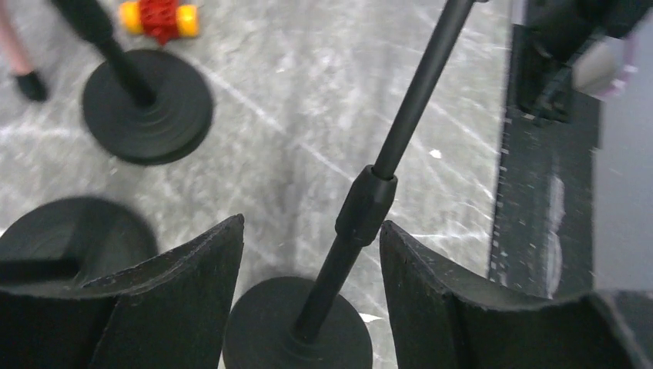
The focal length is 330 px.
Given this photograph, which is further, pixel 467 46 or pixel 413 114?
pixel 467 46

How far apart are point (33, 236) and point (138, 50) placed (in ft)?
0.583

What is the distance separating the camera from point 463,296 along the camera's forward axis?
0.067 m

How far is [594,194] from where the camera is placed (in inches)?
14.56

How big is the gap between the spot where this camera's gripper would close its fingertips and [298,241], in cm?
15.7

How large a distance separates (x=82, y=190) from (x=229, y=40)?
0.194 metres

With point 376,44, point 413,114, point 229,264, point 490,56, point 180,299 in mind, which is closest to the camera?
point 180,299

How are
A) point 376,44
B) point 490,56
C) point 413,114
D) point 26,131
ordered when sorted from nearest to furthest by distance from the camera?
point 413,114 → point 26,131 → point 376,44 → point 490,56

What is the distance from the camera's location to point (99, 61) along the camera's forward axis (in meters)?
0.305

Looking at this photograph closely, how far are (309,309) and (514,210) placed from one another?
25.4 cm

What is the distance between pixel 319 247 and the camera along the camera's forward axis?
0.304 m

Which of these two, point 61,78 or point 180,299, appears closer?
point 180,299

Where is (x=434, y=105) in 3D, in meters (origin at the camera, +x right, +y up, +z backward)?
(0.119, 0.088, -0.362)

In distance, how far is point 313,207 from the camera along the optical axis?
311 millimetres

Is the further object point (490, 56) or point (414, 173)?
point (490, 56)

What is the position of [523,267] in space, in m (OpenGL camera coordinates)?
(0.201, -0.082, -0.336)

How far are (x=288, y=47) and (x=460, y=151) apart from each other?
0.213 meters

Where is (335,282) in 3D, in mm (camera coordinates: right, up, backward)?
(6, -58, -199)

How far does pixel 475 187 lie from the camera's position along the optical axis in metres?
0.349

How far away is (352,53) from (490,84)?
16.7 cm

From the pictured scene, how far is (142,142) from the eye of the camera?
0.281 meters

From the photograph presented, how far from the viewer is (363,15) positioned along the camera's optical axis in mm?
371

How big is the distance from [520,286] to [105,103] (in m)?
0.423

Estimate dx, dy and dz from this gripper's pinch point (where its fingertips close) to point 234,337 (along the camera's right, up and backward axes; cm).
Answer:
(-5.9, -9.0, -8.7)

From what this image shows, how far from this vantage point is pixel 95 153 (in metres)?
0.286

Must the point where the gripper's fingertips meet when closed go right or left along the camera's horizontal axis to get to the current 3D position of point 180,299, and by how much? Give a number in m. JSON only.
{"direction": "left", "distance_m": 0.031}

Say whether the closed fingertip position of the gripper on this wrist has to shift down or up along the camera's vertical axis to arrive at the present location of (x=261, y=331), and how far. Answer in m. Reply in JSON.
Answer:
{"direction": "down", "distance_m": 0.088}
